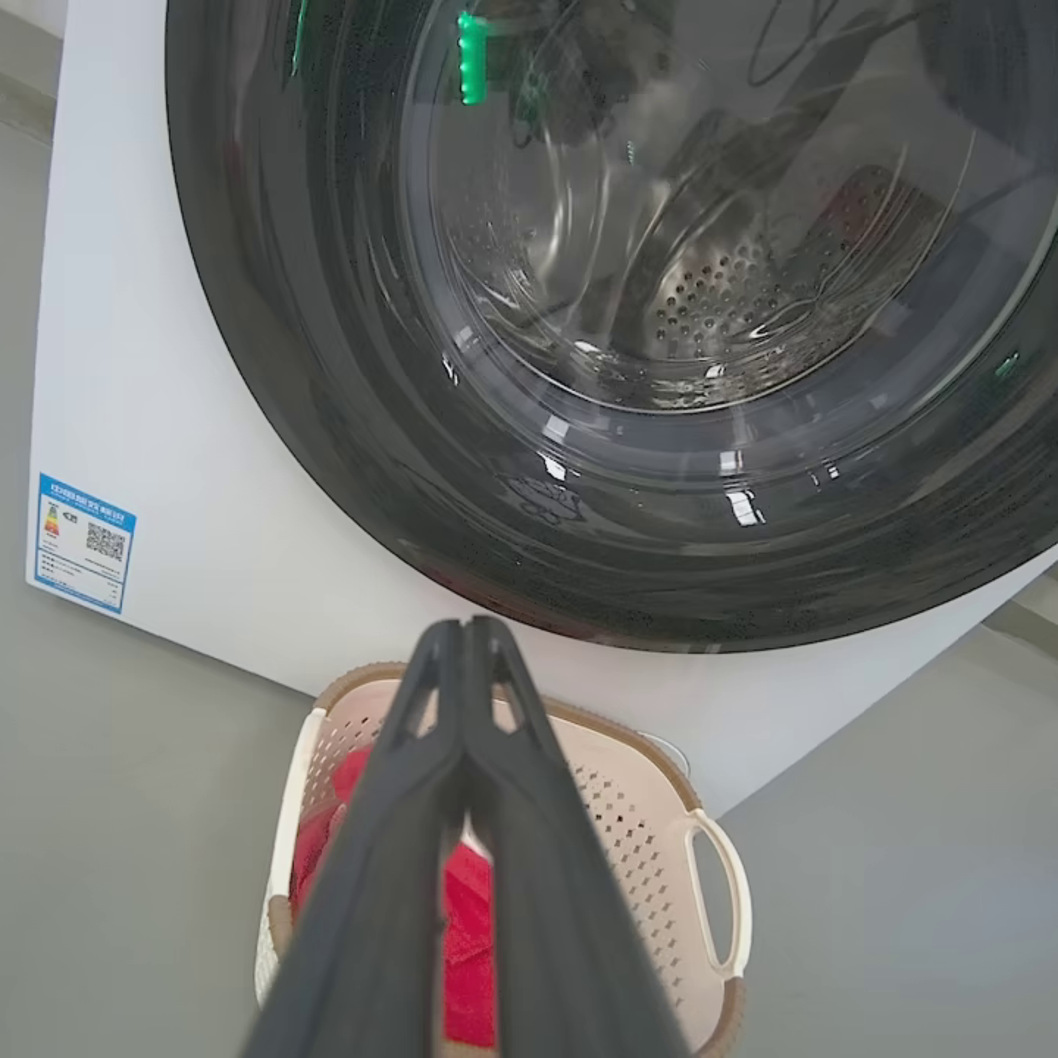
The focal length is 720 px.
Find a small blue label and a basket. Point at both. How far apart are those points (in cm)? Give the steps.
Small blue label: pixel (85, 526), depth ~ 47.6 cm
Basket: pixel (635, 788), depth ~ 52.1 cm
Difference across the image ~ 41.9 cm
Depth difference = 52.1 - 47.6 = 4.5 cm
Distance = sqrt(difference across the image**2 + depth difference**2) = sqrt(41.9**2 + 4.5**2) = 42.1 cm
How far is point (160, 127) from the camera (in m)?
0.310
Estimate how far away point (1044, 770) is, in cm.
95.8
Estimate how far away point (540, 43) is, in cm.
30.4
